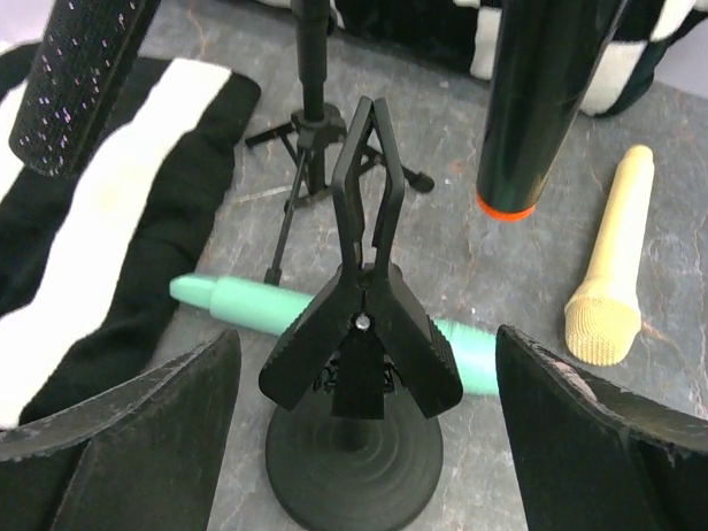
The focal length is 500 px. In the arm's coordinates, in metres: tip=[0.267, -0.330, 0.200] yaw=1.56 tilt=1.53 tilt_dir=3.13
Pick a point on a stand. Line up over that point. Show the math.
Stand: at (360, 379)
Spot straight below the gripper: (366, 339)
Offset right in the picture ~ -0.002 m
Offset up in the picture ~ -0.019 m
Picture right, in the arm's axes = (cos(yaw), sin(yaw)) = (cos(1.56), sin(1.56)) = (0.011, 1.000)
Picture up, in the arm's axes = (-sin(yaw), cos(yaw)) = (-1.000, 0.011)
Move = offset right * picture right + offset up * picture up = -0.002 * (0.011, 1.000) + (-0.019) * (-1.000, 0.011) = (0.019, -0.002) m
Target = tip + move = (0.267, -0.330) + (0.019, -0.002) = (0.286, -0.332) m
Length of the move = sqrt(0.019**2 + (-0.002)**2) = 0.019 m
Lined up before moving (within 0.02 m)? 0.019 < 0.02, so yes
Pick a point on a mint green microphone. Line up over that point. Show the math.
Mint green microphone: at (252, 305)
Spot straight below the gripper: (366, 339)
Offset right in the picture ~ -0.073 m
Offset up in the picture ~ 0.109 m
Picture right, in the arm's axes = (cos(yaw), sin(yaw)) = (cos(1.56), sin(1.56)) = (0.011, 1.000)
Picture up, in the arm's axes = (-sin(yaw), cos(yaw)) = (-1.000, 0.011)
Move = offset right * picture right + offset up * picture up = -0.073 * (0.011, 1.000) + 0.109 * (-1.000, 0.011) = (-0.110, -0.072) m
Target = tip + move = (0.267, -0.330) + (-0.110, -0.072) = (0.157, -0.402) m
Length of the move = sqrt((-0.110)**2 + (-0.072)**2) = 0.131 m
Lined up before moving (within 0.02 m)? 0.131 >= 0.02, so no
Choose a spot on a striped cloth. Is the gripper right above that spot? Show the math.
Striped cloth: at (31, 261)
Spot straight below the gripper: (366, 339)
Offset right in the picture ~ -0.232 m
Offset up in the picture ~ 0.142 m
Picture right, in the arm's axes = (cos(yaw), sin(yaw)) = (cos(1.56), sin(1.56)) = (0.011, 1.000)
Picture up, in the arm's axes = (-sin(yaw), cos(yaw)) = (-1.000, 0.011)
Move = offset right * picture right + offset up * picture up = -0.232 * (0.011, 1.000) + 0.142 * (-1.000, 0.011) = (-0.145, -0.230) m
Target = tip + move = (0.267, -0.330) + (-0.145, -0.230) = (0.122, -0.560) m
Length of the move = sqrt((-0.145)**2 + (-0.230)**2) = 0.272 m
Lined up (within 0.02 m)? 0.272 >= 0.02, so no
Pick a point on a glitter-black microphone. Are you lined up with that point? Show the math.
Glitter-black microphone: at (95, 29)
Spot straight below the gripper: (366, 339)
Offset right in the picture ~ -0.126 m
Offset up in the picture ~ 0.154 m
Picture right, in the arm's axes = (cos(yaw), sin(yaw)) = (cos(1.56), sin(1.56)) = (0.011, 1.000)
Picture up, in the arm's axes = (-sin(yaw), cos(yaw)) = (-1.000, 0.011)
Move = offset right * picture right + offset up * picture up = -0.126 * (0.011, 1.000) + 0.154 * (-1.000, 0.011) = (-0.155, -0.124) m
Target = tip + move = (0.267, -0.330) + (-0.155, -0.124) = (0.112, -0.454) m
Length of the move = sqrt((-0.155)**2 + (-0.124)**2) = 0.198 m
Lined up (within 0.02 m)? 0.198 >= 0.02, so no
